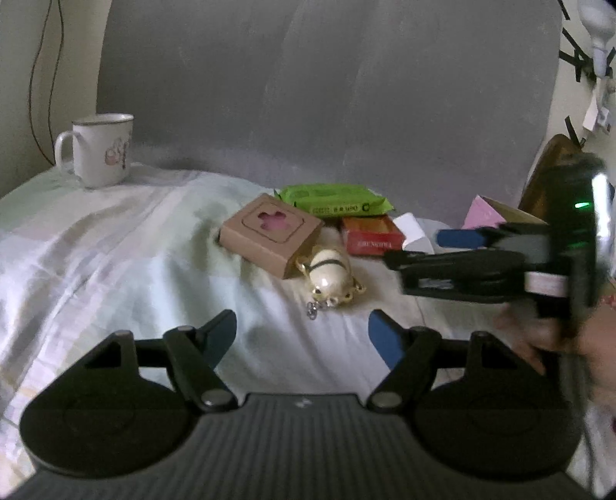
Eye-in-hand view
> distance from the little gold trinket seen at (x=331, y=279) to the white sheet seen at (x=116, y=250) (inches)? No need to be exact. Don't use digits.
seven inches
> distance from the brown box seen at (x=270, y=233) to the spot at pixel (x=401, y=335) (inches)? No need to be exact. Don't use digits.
six inches
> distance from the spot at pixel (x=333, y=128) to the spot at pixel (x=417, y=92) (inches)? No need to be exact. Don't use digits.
five inches
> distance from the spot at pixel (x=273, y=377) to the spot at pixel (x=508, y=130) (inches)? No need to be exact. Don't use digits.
nineteen inches
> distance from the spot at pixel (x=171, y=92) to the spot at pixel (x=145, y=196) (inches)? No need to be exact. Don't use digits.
seven inches
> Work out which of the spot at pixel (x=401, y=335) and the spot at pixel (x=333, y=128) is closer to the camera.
the spot at pixel (x=401, y=335)
